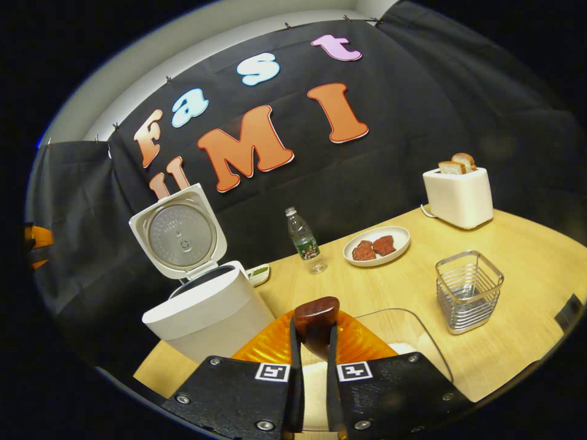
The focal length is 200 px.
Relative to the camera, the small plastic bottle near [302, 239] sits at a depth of 565 mm.
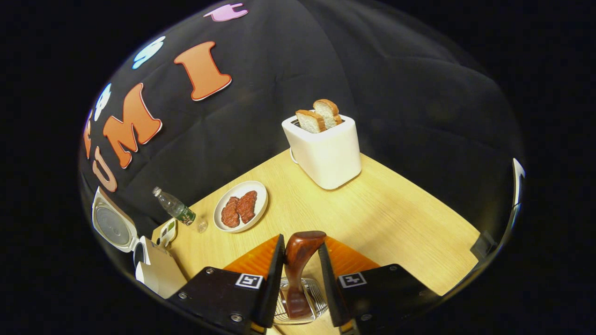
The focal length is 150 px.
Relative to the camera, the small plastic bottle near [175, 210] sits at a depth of 316 mm.
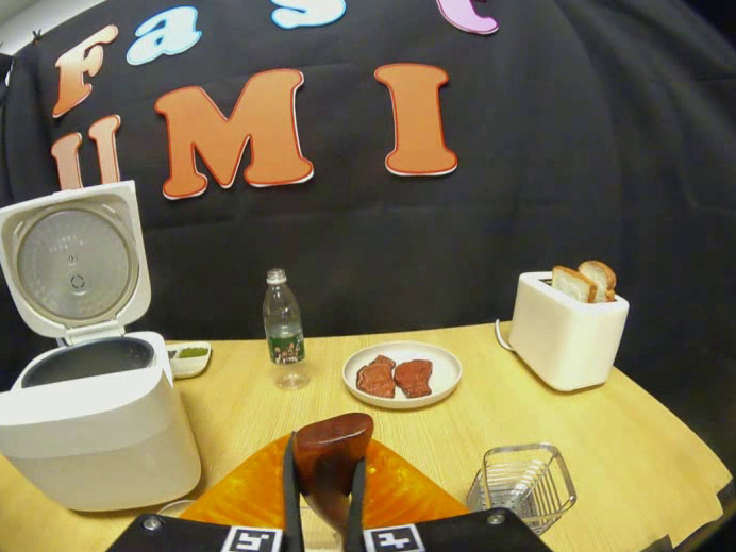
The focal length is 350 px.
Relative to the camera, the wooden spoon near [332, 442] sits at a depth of 104 mm.
